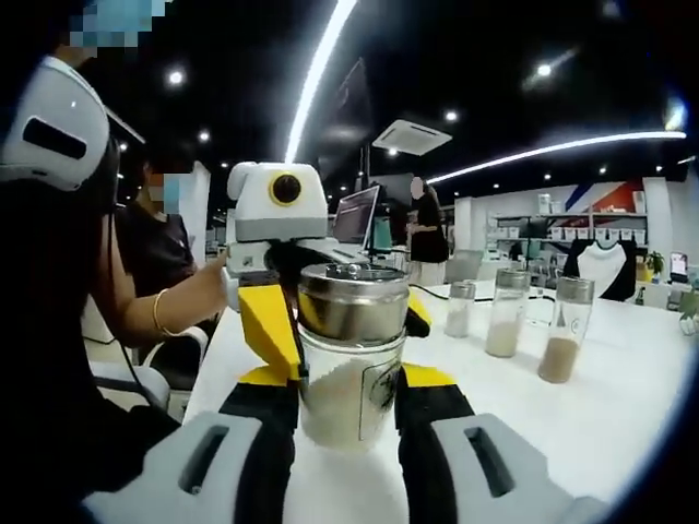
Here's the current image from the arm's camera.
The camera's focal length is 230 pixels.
[request] Let me know the depth of the surface at 284,201.
[reply] 0.17 m
[request] Is the surface at 430,403 more than 0.04 m from where the picture was taken?
[reply] yes
[request] Which is closer to the camera if you compare the surface at 289,69 and the surface at 298,127?
[reply] the surface at 289,69
[request] Along the optical axis, what's the offset from the surface at 464,135 to the surface at 274,156?
[reply] 1.22 m
